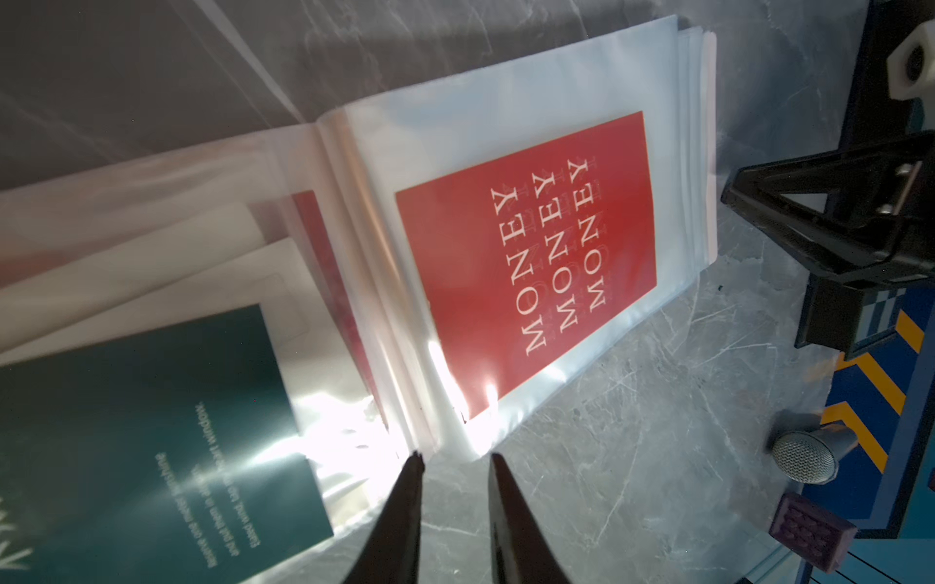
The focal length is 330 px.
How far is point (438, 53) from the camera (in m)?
0.13
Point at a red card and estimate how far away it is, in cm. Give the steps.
Pixel: (531, 232)
Endpoints: (515, 153), (578, 342)
Apparent span = √((578 − 515)² + (342 − 153)²) = 199 px
Actual span ≈ 9.4 cm
Depth = focal length × actual span ÷ apparent span = 330 × 9.4 ÷ 199 = 15.6 cm
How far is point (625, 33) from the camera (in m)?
0.16
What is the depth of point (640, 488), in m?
0.26
